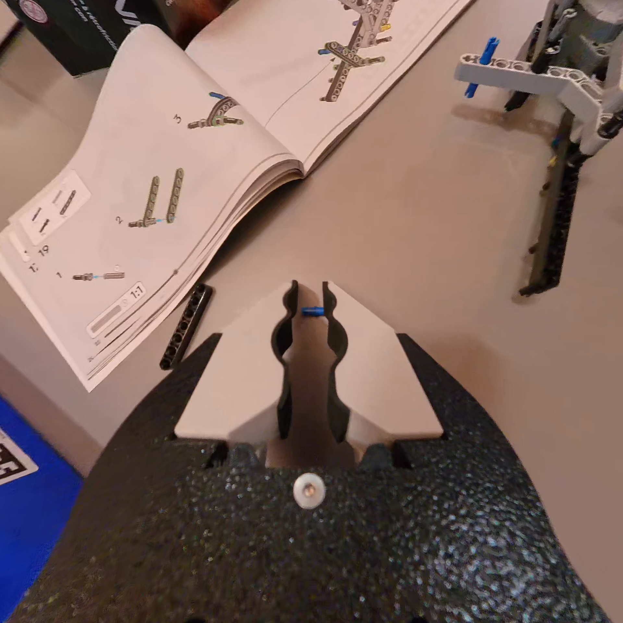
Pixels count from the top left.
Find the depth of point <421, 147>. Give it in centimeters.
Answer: 15.8 centimeters
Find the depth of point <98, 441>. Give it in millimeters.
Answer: 157 millimeters
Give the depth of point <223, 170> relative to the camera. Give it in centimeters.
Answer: 14.2 centimeters
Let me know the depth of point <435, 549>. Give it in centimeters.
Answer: 4.3 centimeters
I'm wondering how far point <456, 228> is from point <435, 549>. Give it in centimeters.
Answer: 15.1 centimeters
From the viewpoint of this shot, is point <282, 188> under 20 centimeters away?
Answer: Yes
